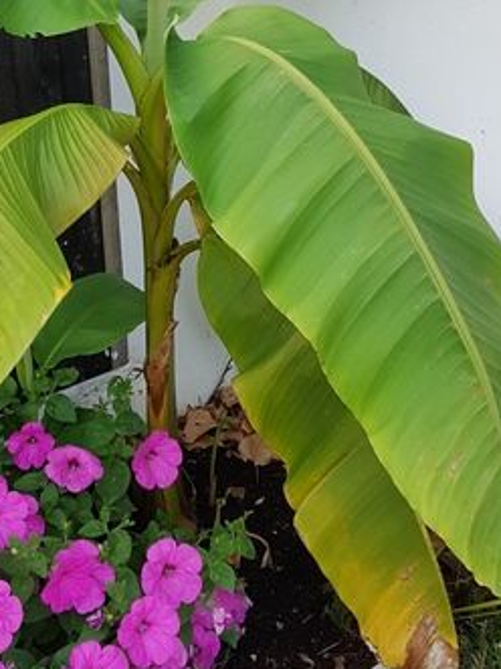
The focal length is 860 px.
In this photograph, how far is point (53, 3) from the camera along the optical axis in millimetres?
1275

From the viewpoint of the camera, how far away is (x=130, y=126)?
139 centimetres

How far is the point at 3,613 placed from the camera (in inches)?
50.5

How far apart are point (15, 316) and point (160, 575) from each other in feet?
1.78

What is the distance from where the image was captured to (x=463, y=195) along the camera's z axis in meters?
1.18

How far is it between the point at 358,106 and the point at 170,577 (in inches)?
30.9

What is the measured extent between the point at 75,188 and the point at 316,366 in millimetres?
484

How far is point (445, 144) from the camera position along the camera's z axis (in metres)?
1.20

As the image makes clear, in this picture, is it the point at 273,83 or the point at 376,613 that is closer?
the point at 273,83

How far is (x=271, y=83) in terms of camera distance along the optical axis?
118 cm

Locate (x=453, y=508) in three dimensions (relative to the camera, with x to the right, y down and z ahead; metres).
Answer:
(0.22, 0.19, 1.00)

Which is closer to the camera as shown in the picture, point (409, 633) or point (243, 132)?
point (243, 132)

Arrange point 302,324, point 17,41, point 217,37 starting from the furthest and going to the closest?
point 17,41 > point 217,37 > point 302,324

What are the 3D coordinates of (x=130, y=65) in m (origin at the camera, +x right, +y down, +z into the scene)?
(-0.21, -0.47, 1.44)

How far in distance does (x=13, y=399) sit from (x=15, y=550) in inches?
15.6

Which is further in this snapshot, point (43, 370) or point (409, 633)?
point (43, 370)

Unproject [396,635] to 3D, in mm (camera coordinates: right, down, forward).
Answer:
(221, 455, 1419)

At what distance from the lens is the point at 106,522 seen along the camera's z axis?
148 cm

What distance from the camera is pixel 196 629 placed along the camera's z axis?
152 cm

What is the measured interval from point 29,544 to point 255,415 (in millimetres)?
401

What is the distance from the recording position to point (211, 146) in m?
1.13

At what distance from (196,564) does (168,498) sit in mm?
368

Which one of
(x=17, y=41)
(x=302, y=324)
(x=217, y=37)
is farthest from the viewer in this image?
(x=17, y=41)
